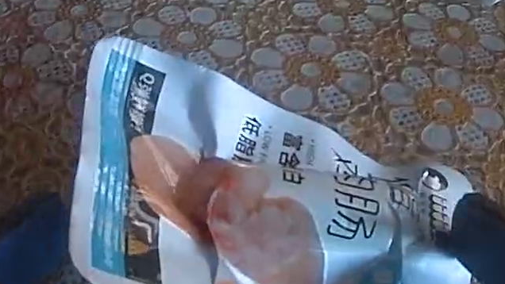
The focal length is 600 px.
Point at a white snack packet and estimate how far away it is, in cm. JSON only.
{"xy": [221, 205], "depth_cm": 12.7}
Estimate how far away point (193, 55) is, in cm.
21.2
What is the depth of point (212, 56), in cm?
21.3
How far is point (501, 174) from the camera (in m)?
0.175
